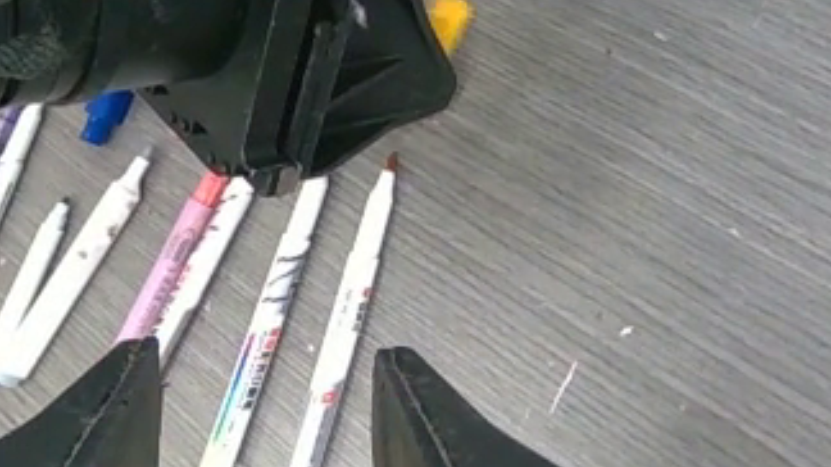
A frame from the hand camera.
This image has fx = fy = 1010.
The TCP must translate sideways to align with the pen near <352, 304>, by 2.6 centimetres to the right.
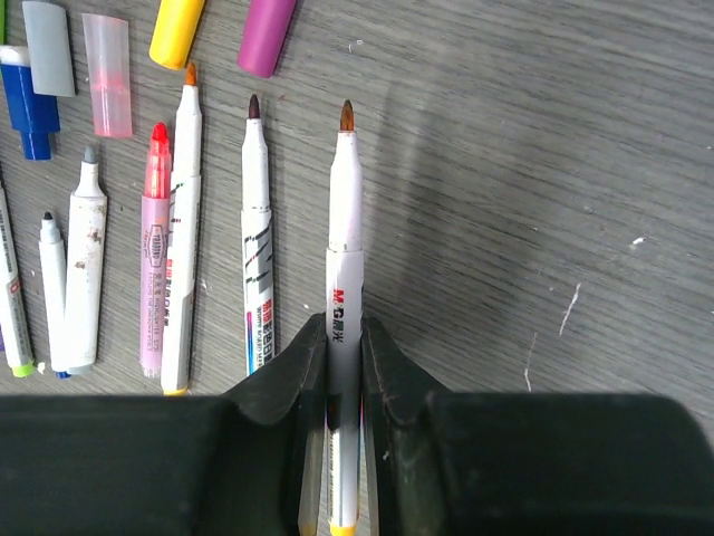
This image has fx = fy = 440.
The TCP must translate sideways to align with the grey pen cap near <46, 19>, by 10.4 centimetres to the left.
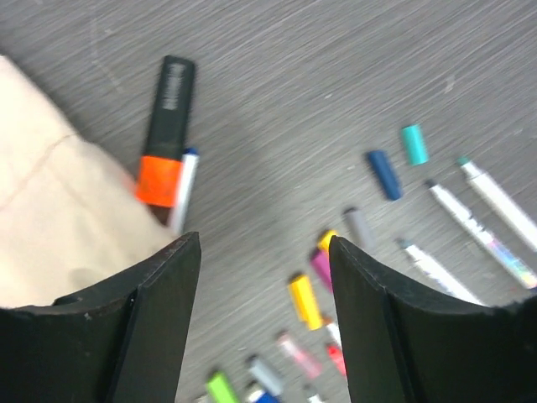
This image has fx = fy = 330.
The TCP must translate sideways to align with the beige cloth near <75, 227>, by 10.8 centimetres to the left.
